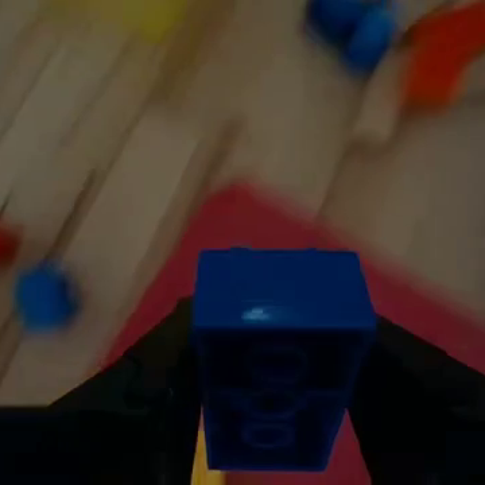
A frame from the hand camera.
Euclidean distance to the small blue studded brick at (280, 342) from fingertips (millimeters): 29
